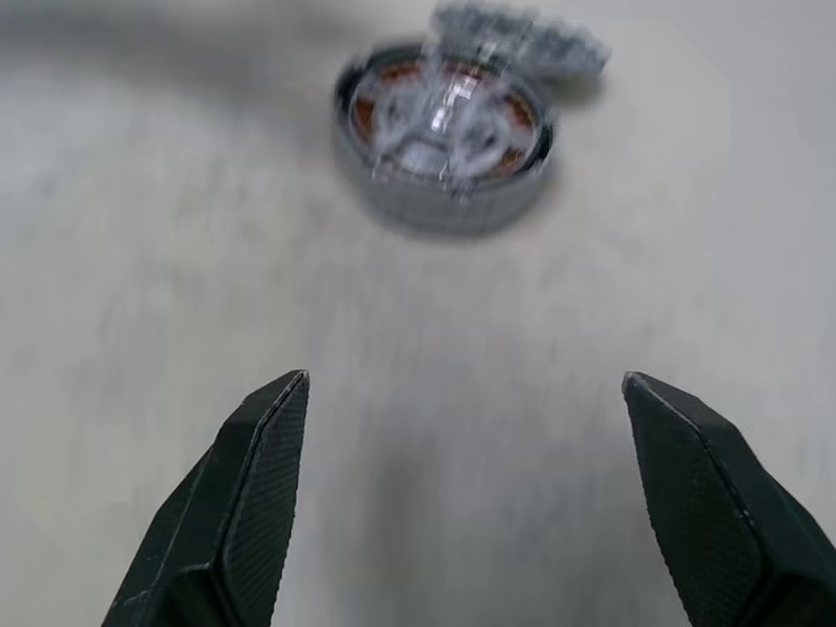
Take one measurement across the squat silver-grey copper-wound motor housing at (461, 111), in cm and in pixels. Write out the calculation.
Physical size ≈ 9.3 cm
Edges: (357, 59), (551, 157)
Apparent size = √((551 - 357)² + (157 - 59)²) = 217 px
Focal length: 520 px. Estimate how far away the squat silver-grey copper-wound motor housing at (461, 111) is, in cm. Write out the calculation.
Distance = focal length · physical size / apparent size = 520 · 9.3 / 217 = 22.3 cm
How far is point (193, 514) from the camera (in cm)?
6.6
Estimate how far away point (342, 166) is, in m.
0.22
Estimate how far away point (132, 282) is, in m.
0.17
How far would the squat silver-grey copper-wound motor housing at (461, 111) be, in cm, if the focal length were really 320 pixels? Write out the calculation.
Distance = focal length · physical size / apparent size = 320 · 9.3 / 217 = 13.7 cm
